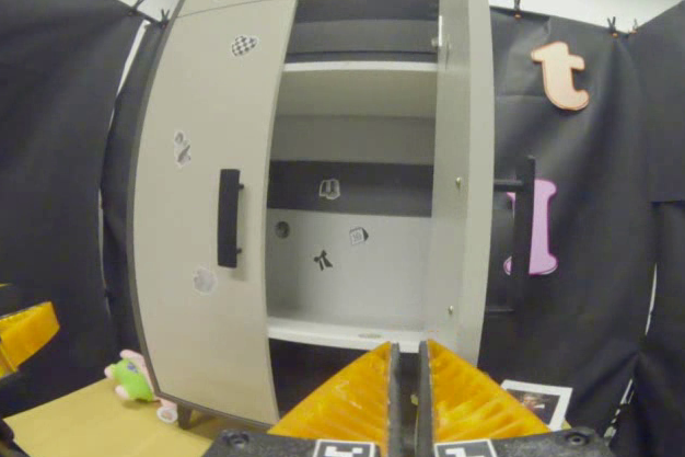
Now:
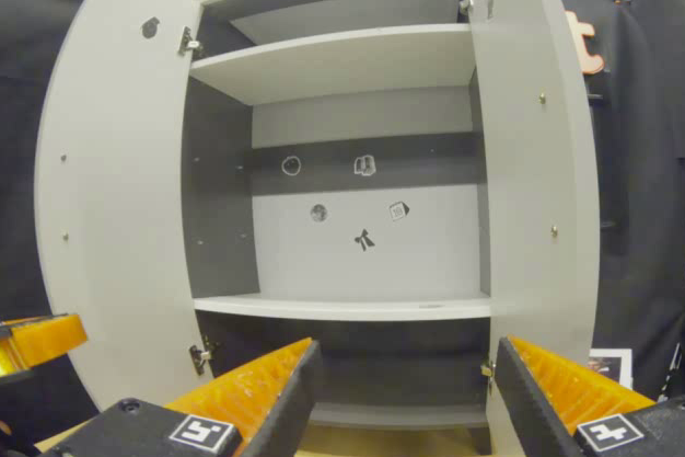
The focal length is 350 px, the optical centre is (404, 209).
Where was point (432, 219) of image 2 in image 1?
[390, 248]
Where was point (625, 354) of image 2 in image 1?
[564, 393]
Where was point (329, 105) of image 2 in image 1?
[302, 126]
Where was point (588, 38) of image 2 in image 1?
[576, 72]
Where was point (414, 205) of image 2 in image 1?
[373, 232]
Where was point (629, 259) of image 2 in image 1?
[588, 297]
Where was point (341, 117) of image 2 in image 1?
[312, 139]
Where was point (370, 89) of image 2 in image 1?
[342, 114]
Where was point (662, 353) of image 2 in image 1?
[609, 392]
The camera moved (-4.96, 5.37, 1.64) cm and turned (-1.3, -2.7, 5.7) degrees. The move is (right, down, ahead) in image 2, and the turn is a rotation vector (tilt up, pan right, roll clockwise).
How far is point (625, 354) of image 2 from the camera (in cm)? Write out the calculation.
Match in image 1: (564, 393)
Lens distortion: too large to triangulate
Depth by eye ≈ 59.7 cm
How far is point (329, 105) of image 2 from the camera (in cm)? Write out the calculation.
Match in image 1: (302, 126)
Lens distortion: too large to triangulate
Depth by eye ≈ 73.3 cm
